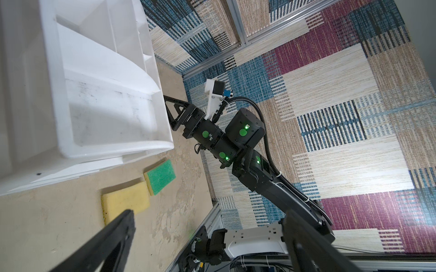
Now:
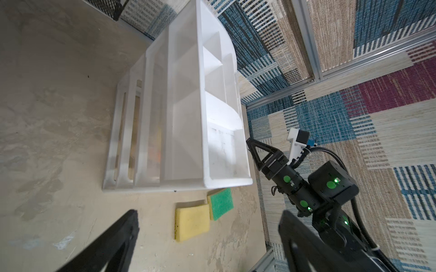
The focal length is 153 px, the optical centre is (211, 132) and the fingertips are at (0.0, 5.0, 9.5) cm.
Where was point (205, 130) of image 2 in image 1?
[58, 78]
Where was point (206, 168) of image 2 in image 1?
[63, 132]
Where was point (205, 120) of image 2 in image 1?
[58, 63]
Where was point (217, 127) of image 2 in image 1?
[124, 90]
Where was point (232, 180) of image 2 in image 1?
[133, 145]
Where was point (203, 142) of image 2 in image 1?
[53, 94]
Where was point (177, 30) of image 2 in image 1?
out of view
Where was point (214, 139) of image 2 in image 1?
[119, 104]
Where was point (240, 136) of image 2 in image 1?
[159, 100]
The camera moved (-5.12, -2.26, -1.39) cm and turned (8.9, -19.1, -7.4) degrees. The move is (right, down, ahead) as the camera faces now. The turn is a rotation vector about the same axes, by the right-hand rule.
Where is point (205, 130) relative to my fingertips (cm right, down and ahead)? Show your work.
Same point in image 1: (58, 78)
Lens distortion: small
Corrected for the turn = (58, 78) rotated by (-8.9, 19.1, 7.4) degrees = (145, 100)
Parallax in x = 145 − 205 = -60 px
Pixels from centre = 145 − 211 = -66 px
Depth = (focal length × move right − pixels from centre × move ahead) / parallax = (153 × (-5.12) − (-66) × (-1.39)) / (-60) = (-783.36 − 91.74) / (-60) = -875.1 / (-60) = 14.6 cm
Right of the camera = (x − centre x) × depth / focal length = (205 − 211) × 14.6 / 153 = -0.6 cm
Down from the camera = (y − centre y) × depth / focal length = (130 − 132) × 14.6 / 153 = -0.2 cm
From the fingertips = (right, down, depth) − fingertips = (-0.6, -0.2, 14.6) − (0.0, 5.0, 9.5) = (-0.6, -5.2, 5.1) cm
Between the fingers? no
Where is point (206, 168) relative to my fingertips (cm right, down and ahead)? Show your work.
Same point in image 1: (63, 132)
Lens distortion: small
Corrected for the turn = (63, 132) rotated by (-8.9, 19.1, 7.4) degrees = (139, 141)
Parallax in x = 139 − 206 = -67 px
Pixels from centre = 139 − 211 = -72 px
Depth = (focal length × move right − pixels from centre × move ahead) / parallax = (153 × (-5.12) − (-72) × (-1.39)) / (-67) = (-783.36 − 100.08) / (-67) = -883.44 / (-67) = 13.2 cm
Right of the camera = (x − centre x) × depth / focal length = (206 − 211) × 13.2 / 153 = -0.4 cm
Down from the camera = (y − centre y) × depth / focal length = (168 − 132) × 13.2 / 153 = 3.1 cm
From the fingertips = (right, down, depth) − fingertips = (-0.4, 3.1, 13.2) − (0.0, 5.0, 9.5) = (-0.4, -1.9, 3.7) cm
Between the fingers? no
